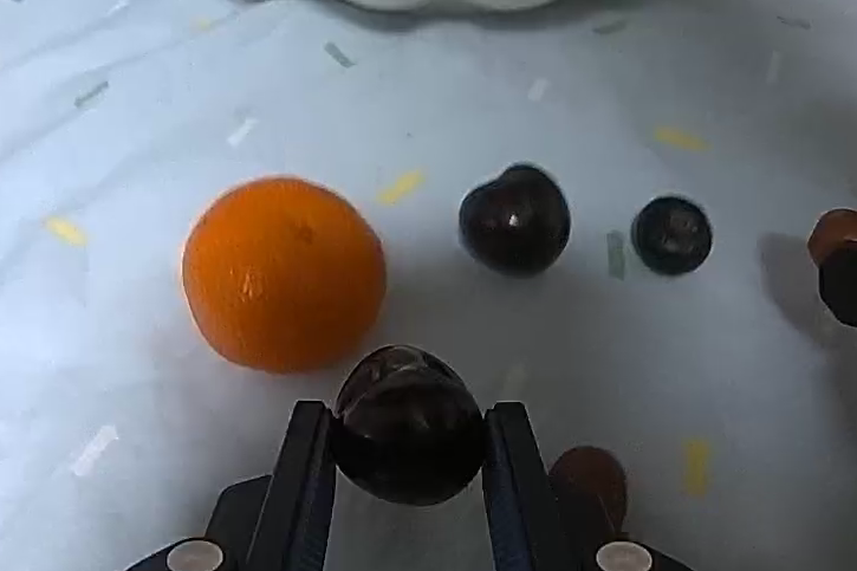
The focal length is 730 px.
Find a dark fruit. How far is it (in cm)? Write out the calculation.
Position in the image: (511, 221)
Edge pixels: (470, 253), (563, 196)
Apparent size = sqrt((563 - 470)**2 + (253 - 196)**2) = 109 px
Real size ~ 2.7 cm
Distance from the camera = focal length * real size / apparent size = 730 * 2.7 / 109 = 18.1 cm
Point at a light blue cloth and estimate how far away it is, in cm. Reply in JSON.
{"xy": [18, 408], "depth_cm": 15.7}
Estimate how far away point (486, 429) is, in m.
0.12
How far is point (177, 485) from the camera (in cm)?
14.6
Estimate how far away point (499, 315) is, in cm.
17.8
